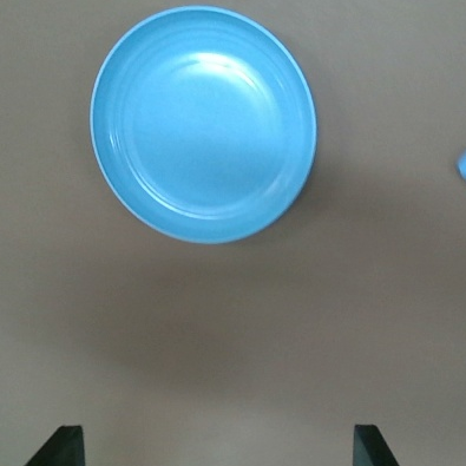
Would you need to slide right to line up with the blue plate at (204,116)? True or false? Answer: False
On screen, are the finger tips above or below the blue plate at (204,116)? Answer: Below
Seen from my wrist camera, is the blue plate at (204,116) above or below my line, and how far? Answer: Up by 17.0 centimeters
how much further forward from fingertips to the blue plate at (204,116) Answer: 25.8 centimeters
